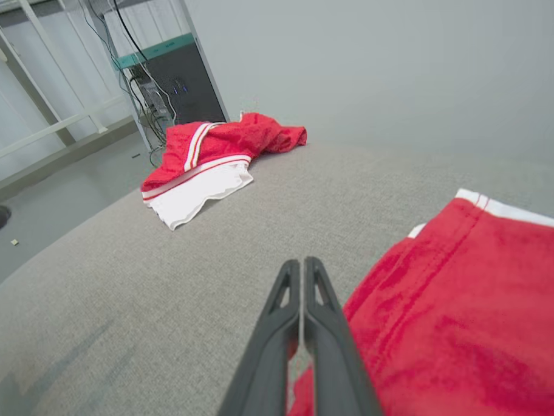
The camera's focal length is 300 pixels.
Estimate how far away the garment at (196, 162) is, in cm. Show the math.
True size ≈ 20.0 cm
Endpoints: (143, 196), (270, 117)
Apparent size = √((270 - 143)² + (196 - 117)²) = 150 px
Depth = focal length × true size / apparent size = 300 × 20.0 / 150 = 40.0 cm
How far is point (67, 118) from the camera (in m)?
1.951
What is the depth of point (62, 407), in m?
0.200
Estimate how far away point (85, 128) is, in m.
2.081
